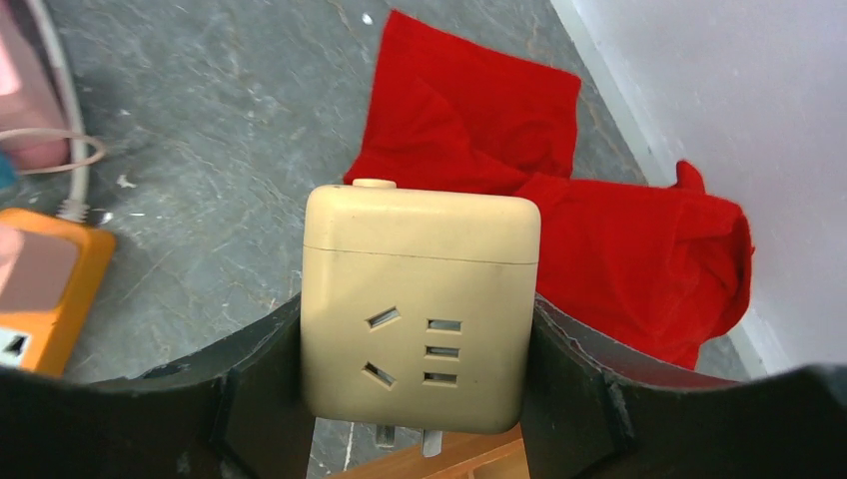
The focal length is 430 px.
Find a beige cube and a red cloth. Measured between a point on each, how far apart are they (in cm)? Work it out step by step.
Beige cube: pixel (420, 299), depth ≈ 9.6 cm
Red cloth: pixel (599, 239), depth ≈ 26.7 cm
Difference in the image plane ≈ 11.2 cm
Depth difference = 26.7 − 9.6 = 17.1 cm
Straight-line distance = √(difference in the image plane² + depth difference²) = √(11.2² + 17.1²) = 20.4 cm
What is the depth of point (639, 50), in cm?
34.2
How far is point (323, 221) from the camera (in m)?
0.10
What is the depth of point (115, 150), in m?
0.28
